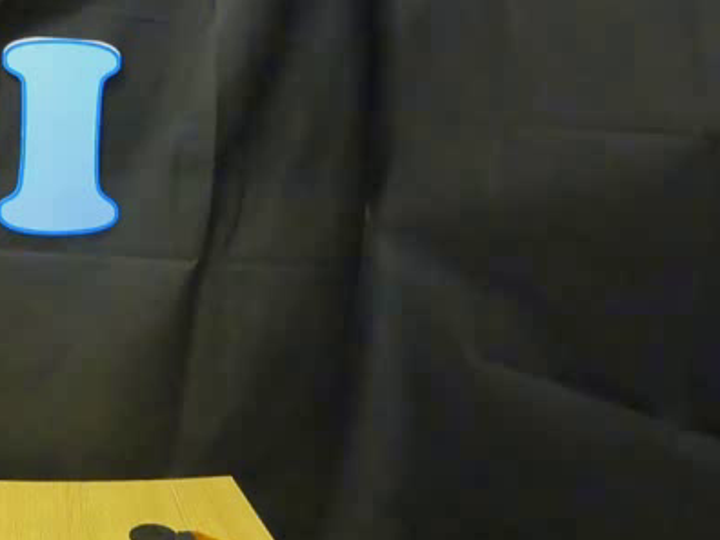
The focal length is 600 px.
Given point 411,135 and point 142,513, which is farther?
point 411,135

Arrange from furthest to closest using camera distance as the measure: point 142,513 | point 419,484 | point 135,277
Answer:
point 419,484, point 135,277, point 142,513

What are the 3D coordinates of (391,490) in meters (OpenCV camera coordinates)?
(0.074, 0.354, 0.856)

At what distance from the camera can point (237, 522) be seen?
0.641 metres

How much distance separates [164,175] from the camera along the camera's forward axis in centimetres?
72.3

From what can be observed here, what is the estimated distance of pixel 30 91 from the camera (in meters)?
0.614

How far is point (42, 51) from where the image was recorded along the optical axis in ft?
2.036

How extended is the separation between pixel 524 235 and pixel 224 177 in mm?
411

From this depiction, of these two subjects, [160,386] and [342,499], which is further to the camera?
[342,499]

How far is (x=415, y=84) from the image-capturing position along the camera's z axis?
902 millimetres

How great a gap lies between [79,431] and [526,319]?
613mm

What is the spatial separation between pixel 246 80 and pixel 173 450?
1.909 feet

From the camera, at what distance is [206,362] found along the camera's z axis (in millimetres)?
780

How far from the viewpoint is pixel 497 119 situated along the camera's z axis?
824 mm

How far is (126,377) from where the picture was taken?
71.5 cm

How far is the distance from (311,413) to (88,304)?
39.8 cm

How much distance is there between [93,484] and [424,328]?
51.1 centimetres

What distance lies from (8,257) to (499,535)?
77.0 centimetres

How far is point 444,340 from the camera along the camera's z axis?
2.775 feet

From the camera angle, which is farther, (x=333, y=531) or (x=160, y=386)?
(x=333, y=531)

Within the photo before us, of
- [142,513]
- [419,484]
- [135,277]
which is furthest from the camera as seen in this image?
[419,484]

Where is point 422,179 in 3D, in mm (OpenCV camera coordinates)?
(101, -147, 888)

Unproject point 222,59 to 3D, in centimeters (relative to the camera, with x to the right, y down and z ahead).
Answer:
(-15.7, -32.2, 76.2)
